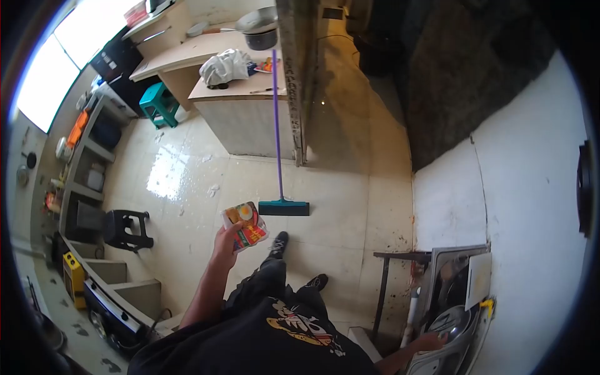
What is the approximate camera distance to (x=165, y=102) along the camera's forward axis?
1.49 meters

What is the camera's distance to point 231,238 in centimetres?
42.8

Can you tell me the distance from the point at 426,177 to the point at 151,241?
2.47 m

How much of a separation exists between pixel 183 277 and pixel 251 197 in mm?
978

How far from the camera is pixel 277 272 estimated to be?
0.62 meters

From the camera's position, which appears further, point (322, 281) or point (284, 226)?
point (284, 226)

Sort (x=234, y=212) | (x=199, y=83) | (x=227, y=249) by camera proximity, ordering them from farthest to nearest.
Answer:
1. (x=199, y=83)
2. (x=234, y=212)
3. (x=227, y=249)

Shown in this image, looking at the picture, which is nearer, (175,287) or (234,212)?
(234,212)

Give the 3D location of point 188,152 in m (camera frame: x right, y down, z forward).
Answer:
(-1.086, -0.363, 1.621)

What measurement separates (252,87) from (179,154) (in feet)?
4.16

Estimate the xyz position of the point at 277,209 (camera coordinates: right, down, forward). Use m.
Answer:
(-0.171, 0.150, 1.414)

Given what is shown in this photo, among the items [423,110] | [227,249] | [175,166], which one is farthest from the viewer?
[175,166]

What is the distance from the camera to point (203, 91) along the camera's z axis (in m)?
0.89

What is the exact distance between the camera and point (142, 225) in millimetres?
1388

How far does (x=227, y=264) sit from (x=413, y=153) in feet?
5.32

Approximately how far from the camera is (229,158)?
5.242ft

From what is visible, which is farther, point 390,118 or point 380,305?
point 390,118

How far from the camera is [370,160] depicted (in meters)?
1.49

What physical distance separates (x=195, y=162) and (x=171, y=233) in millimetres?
699

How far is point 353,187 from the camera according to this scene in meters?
1.46

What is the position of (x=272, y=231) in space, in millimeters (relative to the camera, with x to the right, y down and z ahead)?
(-202, 308, 1383)

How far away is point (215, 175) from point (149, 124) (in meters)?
1.23

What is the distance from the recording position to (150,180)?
5.191ft
